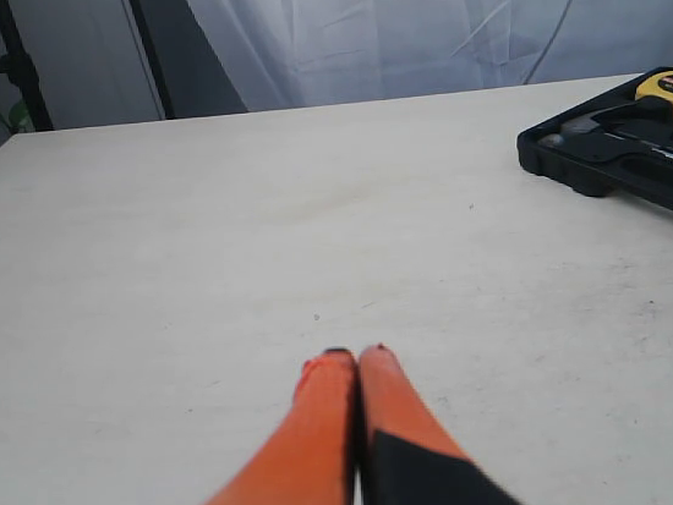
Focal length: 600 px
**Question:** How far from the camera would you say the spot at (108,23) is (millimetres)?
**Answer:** About 1004 mm.

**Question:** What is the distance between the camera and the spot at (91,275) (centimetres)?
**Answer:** About 47.0 cm.

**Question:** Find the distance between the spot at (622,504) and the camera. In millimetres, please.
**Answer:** About 280 mm.

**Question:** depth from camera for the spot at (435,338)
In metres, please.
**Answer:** About 0.377 m.

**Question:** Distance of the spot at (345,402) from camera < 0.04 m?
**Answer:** No.

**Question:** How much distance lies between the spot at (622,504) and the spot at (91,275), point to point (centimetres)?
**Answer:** About 38.4 cm.

